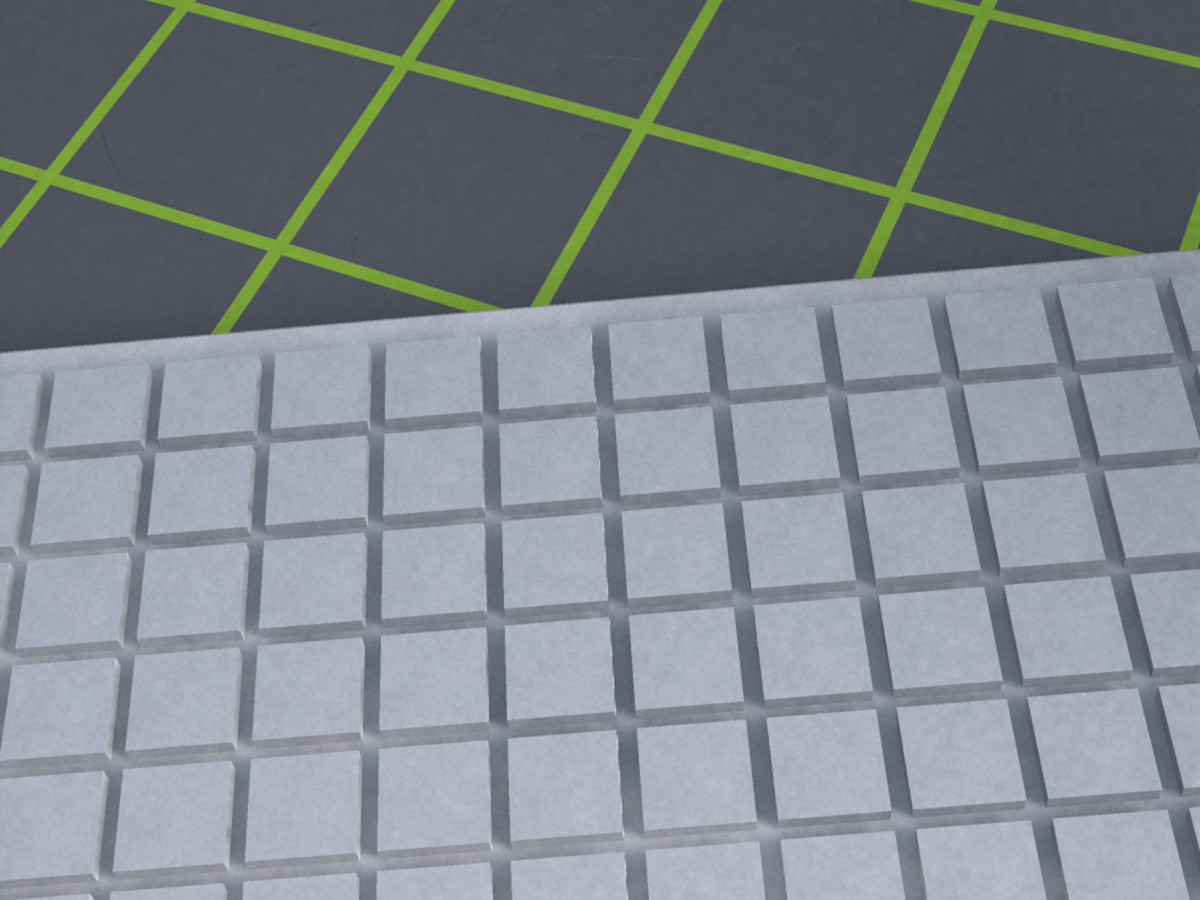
Q: Tell me if the point at (901, 818) is nearer to the camera than 0.5 metres. (yes/no)
A: yes
Q: Need depth of the point at (965, 395) from the camera.
A: 0.302 metres
Q: depth from camera for the point at (970, 534)
A: 0.287 metres
Q: Measure the point at (970, 534) to the point at (910, 601), straight line.
A: 0.015 metres
Q: Depth of the point at (702, 109) minus depth of the point at (910, 601)?
A: 0.086 metres
